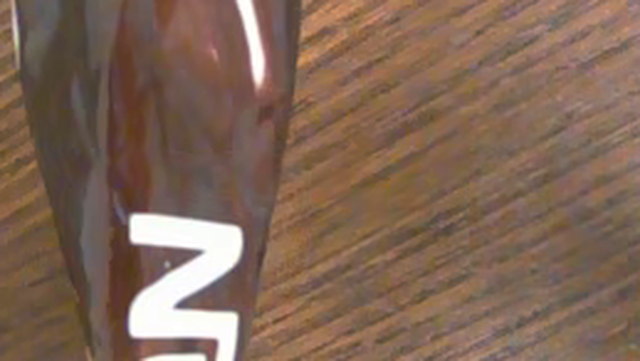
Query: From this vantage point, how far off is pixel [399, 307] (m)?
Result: 0.102 m.
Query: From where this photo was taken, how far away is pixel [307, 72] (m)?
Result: 0.102 m.
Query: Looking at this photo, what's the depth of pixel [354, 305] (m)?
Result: 0.102 m.
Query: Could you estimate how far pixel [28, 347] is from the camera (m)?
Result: 0.103 m.
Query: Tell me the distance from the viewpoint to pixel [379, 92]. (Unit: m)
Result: 0.102 m.
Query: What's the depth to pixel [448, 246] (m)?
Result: 0.102 m.
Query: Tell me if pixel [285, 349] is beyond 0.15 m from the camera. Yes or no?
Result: No.
